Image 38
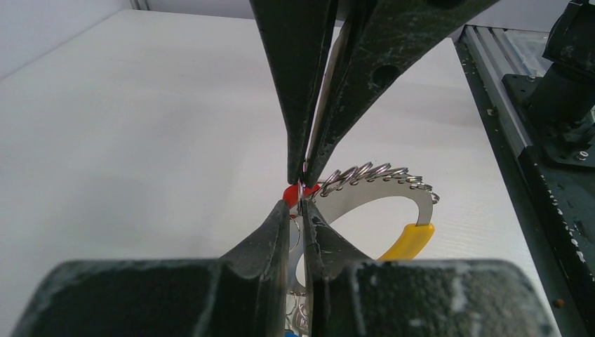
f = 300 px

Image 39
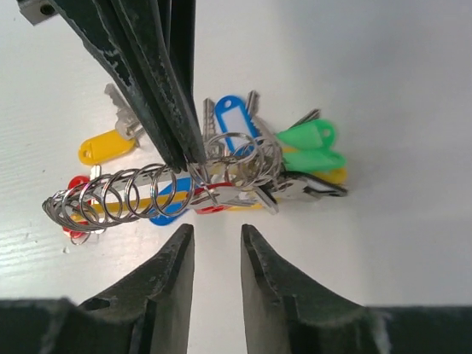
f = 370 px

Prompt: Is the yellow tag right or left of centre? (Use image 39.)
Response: Left

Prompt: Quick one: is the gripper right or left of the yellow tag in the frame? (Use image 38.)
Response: Left

